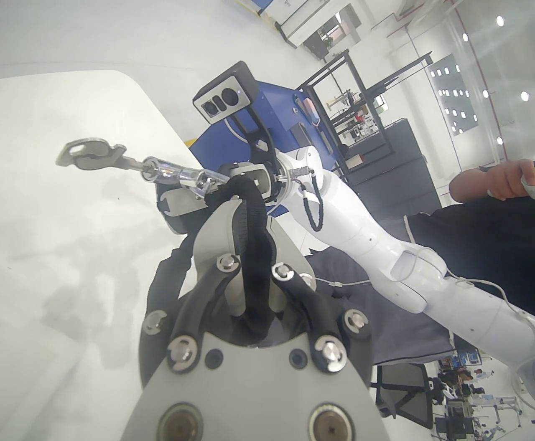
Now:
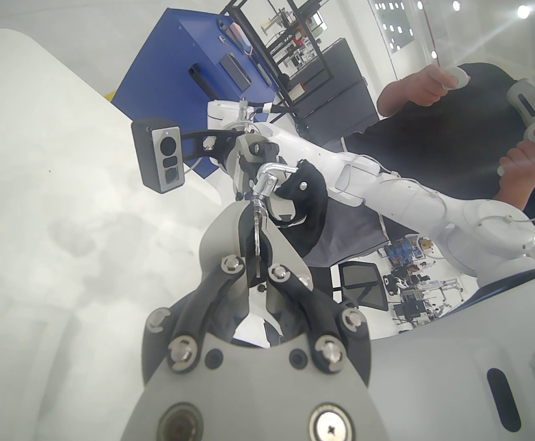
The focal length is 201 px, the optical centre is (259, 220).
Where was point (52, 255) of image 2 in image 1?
[88, 282]
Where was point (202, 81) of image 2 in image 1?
hidden
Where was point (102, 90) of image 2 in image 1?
[184, 136]
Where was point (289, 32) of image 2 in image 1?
[353, 110]
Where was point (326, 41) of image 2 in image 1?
[386, 120]
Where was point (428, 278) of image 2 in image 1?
[482, 391]
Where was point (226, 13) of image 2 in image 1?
[301, 89]
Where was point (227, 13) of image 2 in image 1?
[301, 89]
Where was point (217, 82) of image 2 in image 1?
[284, 145]
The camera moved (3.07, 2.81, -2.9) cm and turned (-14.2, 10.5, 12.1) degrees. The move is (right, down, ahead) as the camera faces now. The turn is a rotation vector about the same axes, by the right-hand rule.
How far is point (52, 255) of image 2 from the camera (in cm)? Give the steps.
In image 1: (88, 282)
Lens distortion: too large to triangulate
Depth ≈ 28.1 cm
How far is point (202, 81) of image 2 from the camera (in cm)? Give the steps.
In image 1: hidden, so can't triangulate
Depth ≈ 55.8 cm
